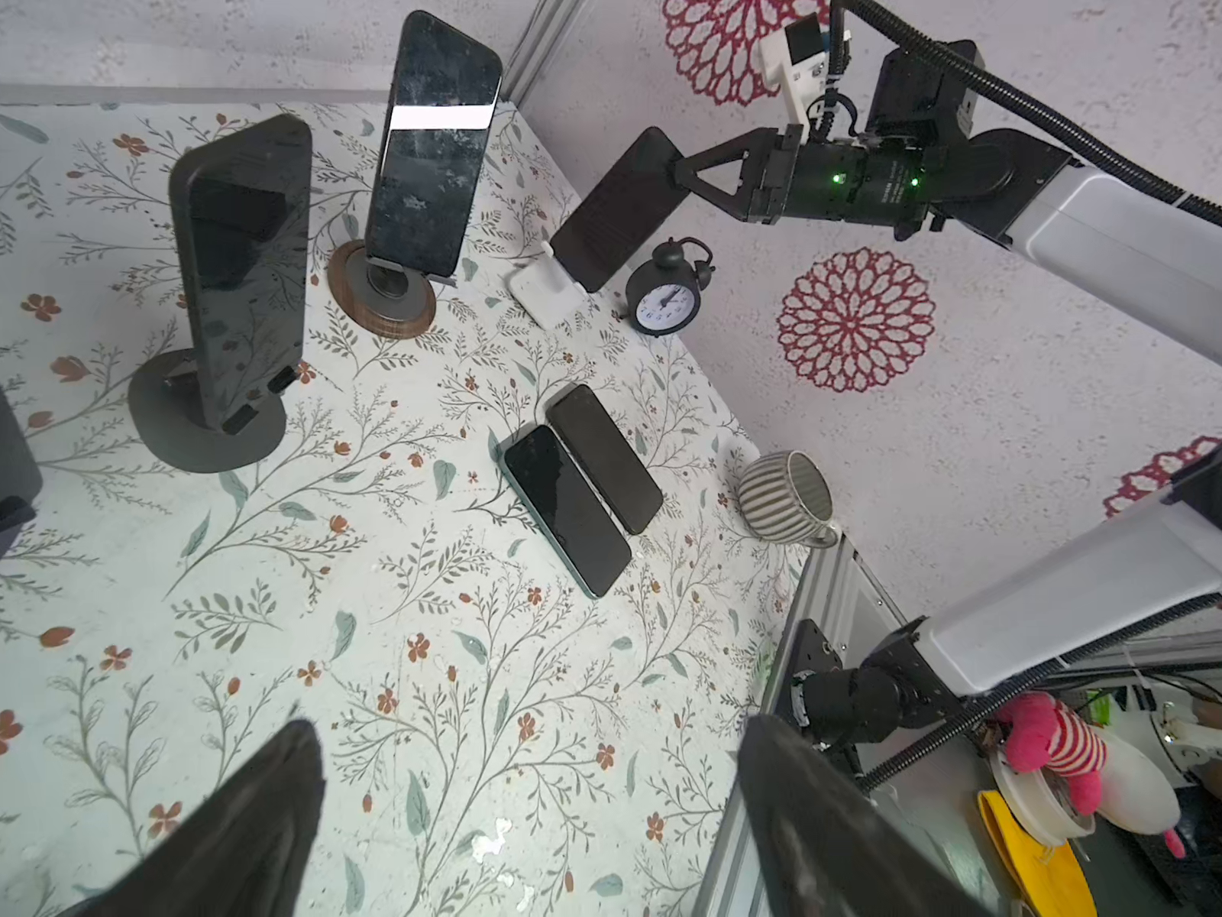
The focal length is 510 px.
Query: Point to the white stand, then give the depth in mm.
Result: column 547, row 289, 573 mm
